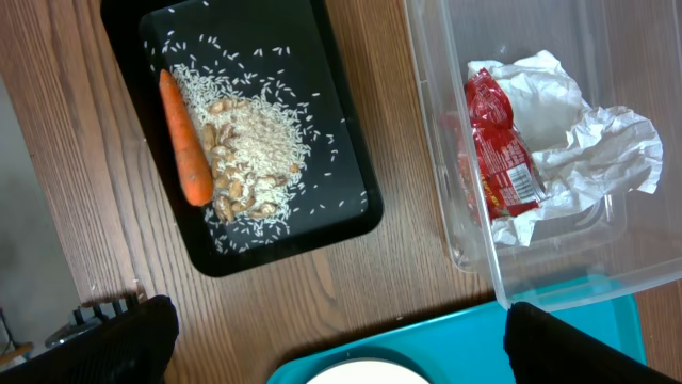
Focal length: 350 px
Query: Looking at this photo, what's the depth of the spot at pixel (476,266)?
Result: Depth: 37.1 cm.
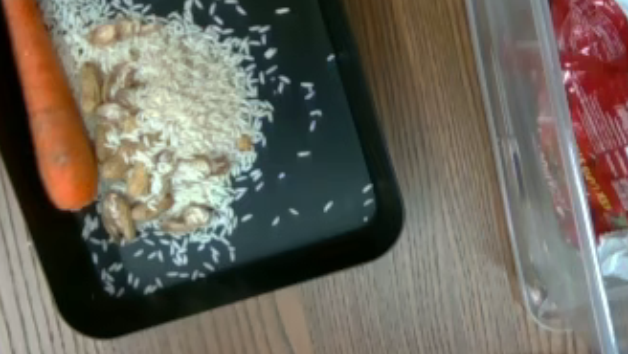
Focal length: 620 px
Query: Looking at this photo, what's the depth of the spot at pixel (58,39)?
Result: Depth: 34.1 cm.
